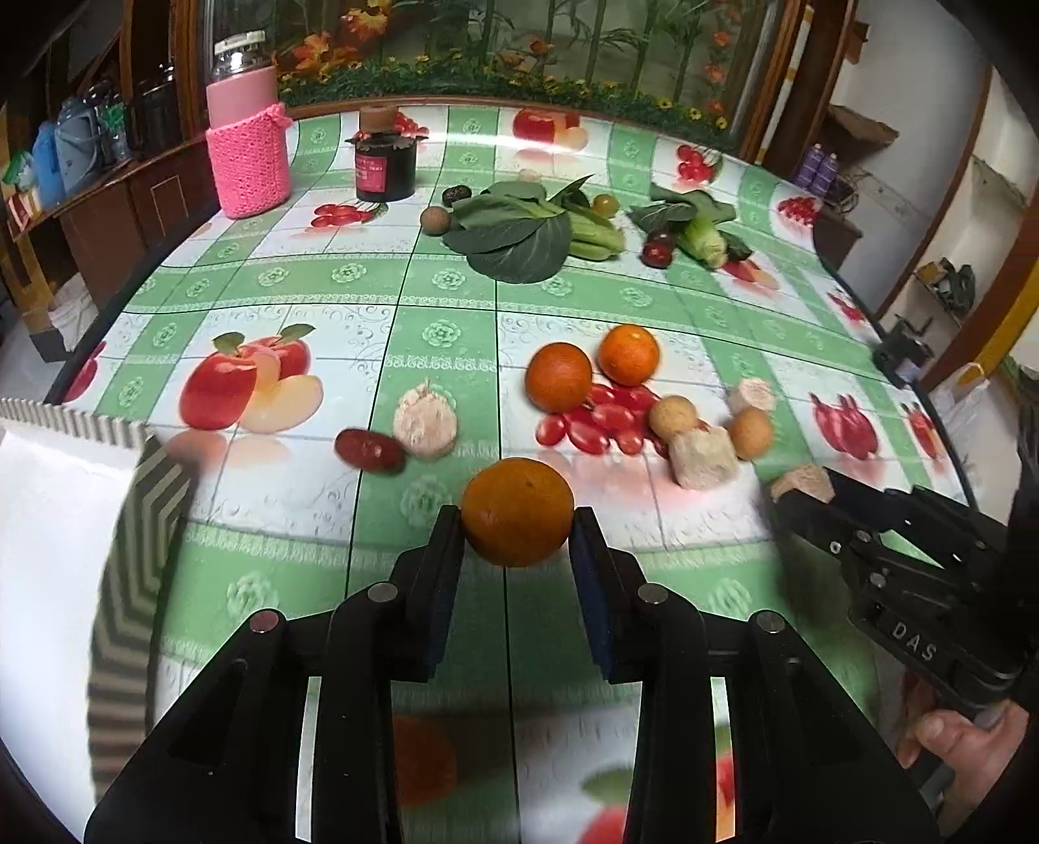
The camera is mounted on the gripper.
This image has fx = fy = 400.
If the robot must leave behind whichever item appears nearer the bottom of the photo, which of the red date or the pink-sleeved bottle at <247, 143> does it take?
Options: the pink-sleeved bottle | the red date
the pink-sleeved bottle
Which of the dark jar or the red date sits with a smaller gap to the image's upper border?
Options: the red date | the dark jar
the dark jar
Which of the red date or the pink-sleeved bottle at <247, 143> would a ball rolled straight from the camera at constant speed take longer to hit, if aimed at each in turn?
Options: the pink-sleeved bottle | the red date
the pink-sleeved bottle
